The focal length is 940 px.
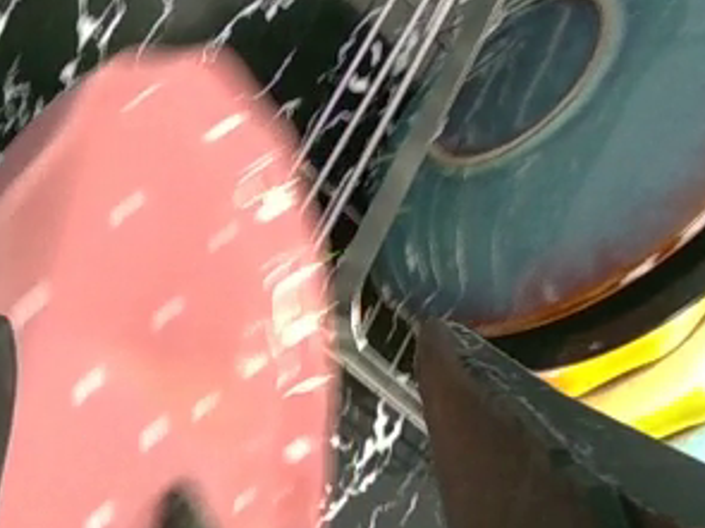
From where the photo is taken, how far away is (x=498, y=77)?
0.39 meters

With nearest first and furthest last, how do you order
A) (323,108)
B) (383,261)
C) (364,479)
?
(383,261)
(323,108)
(364,479)

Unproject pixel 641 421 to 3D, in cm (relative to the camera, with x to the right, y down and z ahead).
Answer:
(12.1, 6.6, 41.5)

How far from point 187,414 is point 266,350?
35 millimetres

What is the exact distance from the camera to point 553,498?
0.314 ft

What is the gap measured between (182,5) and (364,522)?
0.983 feet

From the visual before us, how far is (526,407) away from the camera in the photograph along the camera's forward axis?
0.347ft

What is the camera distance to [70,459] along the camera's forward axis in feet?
0.71

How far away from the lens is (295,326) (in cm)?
28.8

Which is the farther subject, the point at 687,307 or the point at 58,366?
the point at 687,307

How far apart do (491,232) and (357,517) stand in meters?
0.23

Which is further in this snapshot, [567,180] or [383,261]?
[383,261]

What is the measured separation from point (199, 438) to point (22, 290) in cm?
7.9

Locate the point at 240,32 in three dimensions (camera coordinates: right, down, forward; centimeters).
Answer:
(-5.3, -11.0, 43.3)

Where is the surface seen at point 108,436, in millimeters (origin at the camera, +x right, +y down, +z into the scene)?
(-61, 43, 228)

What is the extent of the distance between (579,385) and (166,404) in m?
0.22

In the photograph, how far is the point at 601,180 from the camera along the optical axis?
0.33 meters

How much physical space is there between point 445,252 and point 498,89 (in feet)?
0.23

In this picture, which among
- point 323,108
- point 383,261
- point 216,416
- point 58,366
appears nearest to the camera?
point 58,366

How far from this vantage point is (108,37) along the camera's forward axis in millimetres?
385

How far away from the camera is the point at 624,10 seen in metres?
0.36

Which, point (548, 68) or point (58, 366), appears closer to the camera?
point (58, 366)

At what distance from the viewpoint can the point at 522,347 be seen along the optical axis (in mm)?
362
